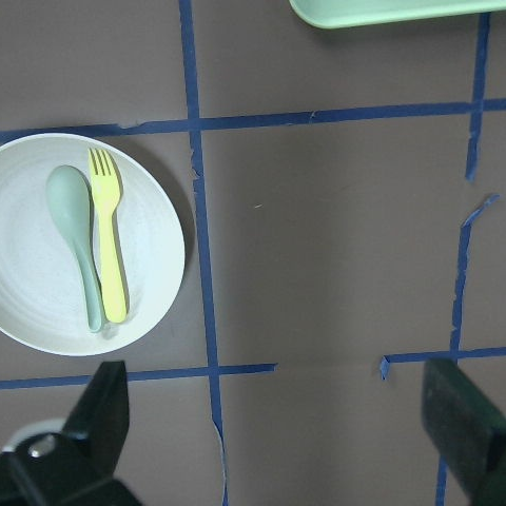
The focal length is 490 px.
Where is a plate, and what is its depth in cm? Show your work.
Pixel: (17, 271)
Endpoints: (66, 134), (66, 354)
Span in pixels = 354 - 134 = 220 px
Real span ~ 19.7 cm
Depth = focal length * real span / span in pixels = 490 * 19.7 / 220 = 43.9 cm
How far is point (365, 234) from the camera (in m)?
0.448
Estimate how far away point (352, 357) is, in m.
0.486
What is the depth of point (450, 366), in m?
0.137
